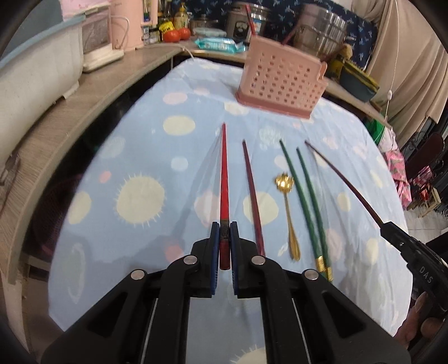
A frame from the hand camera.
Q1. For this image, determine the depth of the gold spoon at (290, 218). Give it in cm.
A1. 20.5 cm

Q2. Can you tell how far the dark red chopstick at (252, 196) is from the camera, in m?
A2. 0.212 m

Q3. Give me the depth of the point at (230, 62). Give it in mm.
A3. 534 mm

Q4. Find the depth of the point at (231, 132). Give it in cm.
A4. 27.2 cm

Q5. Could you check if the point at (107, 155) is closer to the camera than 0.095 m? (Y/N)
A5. N

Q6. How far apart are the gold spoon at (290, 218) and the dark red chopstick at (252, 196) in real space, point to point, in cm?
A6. 5.6 cm

